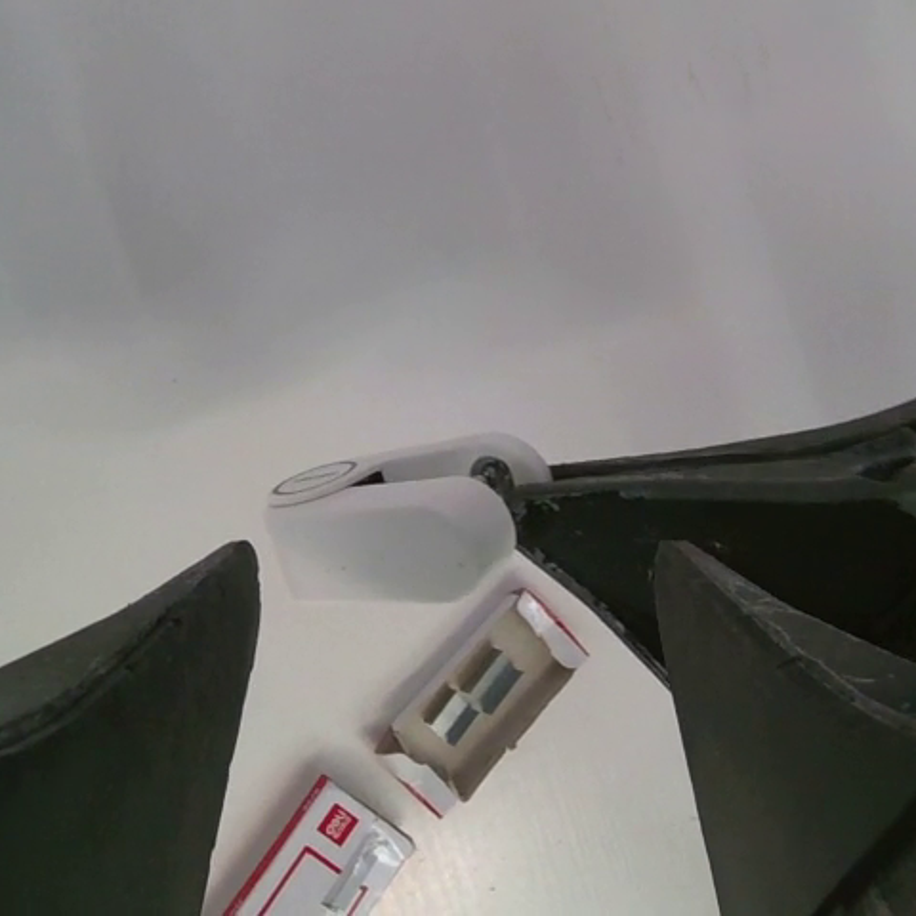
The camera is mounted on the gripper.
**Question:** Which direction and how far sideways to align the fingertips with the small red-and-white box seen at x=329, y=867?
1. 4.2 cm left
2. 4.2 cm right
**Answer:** 1.

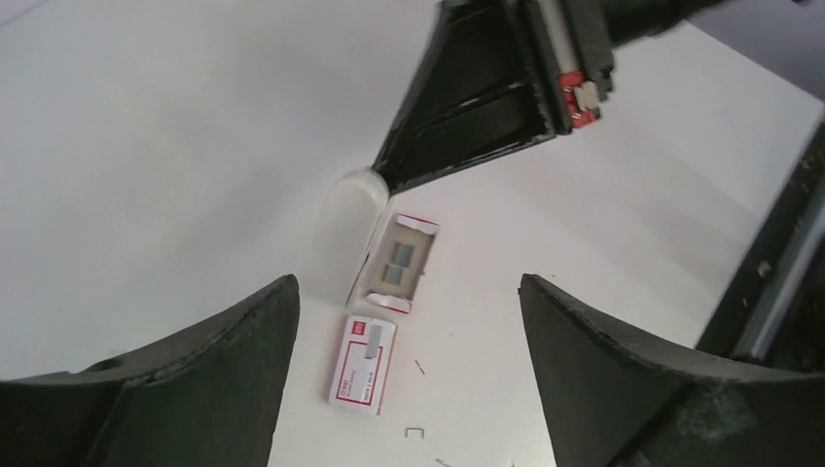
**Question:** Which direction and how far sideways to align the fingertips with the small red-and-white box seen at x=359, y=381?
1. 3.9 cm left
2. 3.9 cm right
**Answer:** 1.

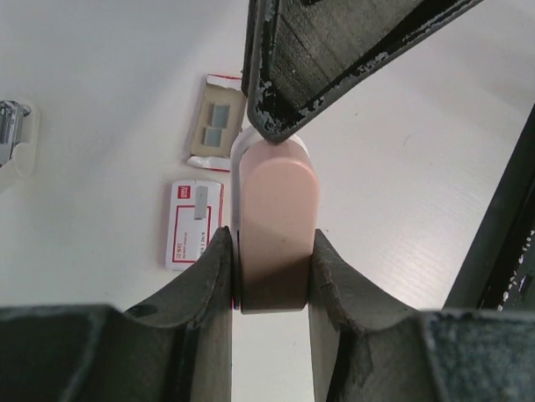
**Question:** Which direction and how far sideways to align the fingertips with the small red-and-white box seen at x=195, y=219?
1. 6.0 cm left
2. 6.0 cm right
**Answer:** 1.

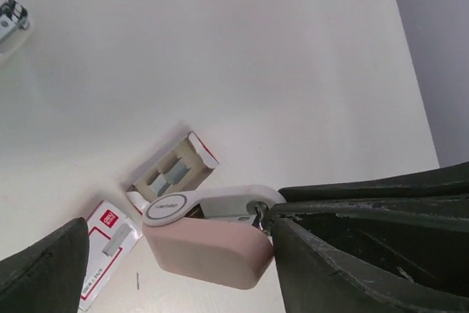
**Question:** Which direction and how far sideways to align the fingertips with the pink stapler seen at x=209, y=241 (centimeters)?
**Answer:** 1.1 cm right

